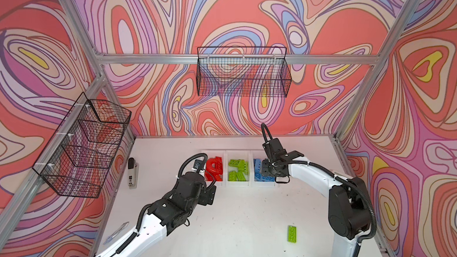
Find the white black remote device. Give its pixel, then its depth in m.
(133, 167), 1.040 m
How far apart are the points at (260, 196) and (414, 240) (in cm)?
57.8
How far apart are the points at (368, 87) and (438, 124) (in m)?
0.411
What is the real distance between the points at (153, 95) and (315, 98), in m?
0.830
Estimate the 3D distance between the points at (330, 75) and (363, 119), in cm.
27.9
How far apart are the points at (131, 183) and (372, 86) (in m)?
1.210
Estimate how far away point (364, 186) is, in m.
0.532
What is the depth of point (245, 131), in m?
1.273
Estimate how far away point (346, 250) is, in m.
0.573
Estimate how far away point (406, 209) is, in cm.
79.6
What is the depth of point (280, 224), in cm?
91.4
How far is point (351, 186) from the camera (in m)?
0.553
